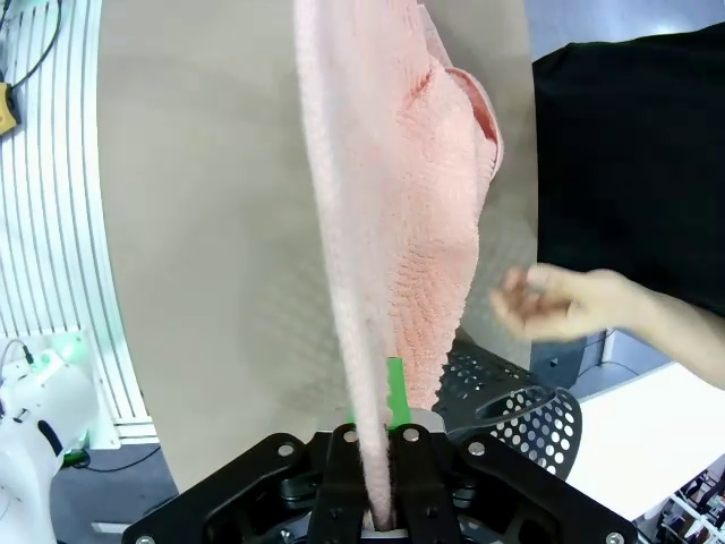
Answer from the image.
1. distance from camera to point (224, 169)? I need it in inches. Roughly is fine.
The depth is 18 inches.
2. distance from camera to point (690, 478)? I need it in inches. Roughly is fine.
The depth is 40 inches.
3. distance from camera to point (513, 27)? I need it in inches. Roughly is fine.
The depth is 20 inches.
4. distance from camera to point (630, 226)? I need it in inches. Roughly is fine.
The depth is 17 inches.
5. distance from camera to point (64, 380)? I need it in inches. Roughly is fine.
The depth is 22 inches.
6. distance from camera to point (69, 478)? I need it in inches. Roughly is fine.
The depth is 58 inches.
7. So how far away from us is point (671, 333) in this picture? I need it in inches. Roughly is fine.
The depth is 14 inches.
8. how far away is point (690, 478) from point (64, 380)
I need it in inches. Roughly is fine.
approx 72 inches
